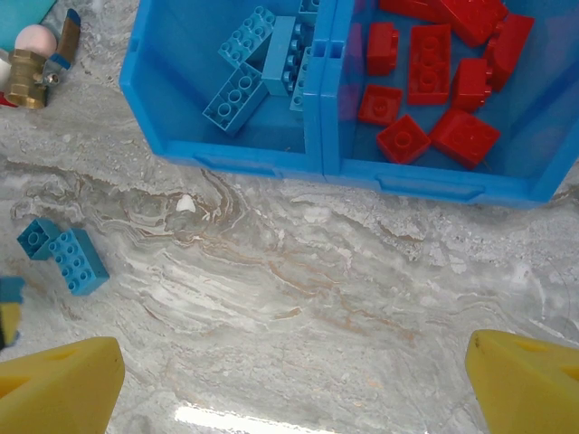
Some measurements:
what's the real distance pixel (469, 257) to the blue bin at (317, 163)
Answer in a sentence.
From pixel (469, 257) to the blue bin at (317, 163) it is 14.8 centimetres.
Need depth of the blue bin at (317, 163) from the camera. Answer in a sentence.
The depth of the blue bin at (317, 163) is 26.1 centimetres.
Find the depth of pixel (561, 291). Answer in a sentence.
Seen from the camera, pixel (561, 291) lies at a depth of 26.7 centimetres.
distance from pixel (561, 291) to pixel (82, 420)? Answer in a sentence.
The distance separating pixel (561, 291) and pixel (82, 420) is roughly 31.7 centimetres.
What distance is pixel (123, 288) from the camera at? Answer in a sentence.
The estimated depth of pixel (123, 288) from the camera is 35.6 centimetres.
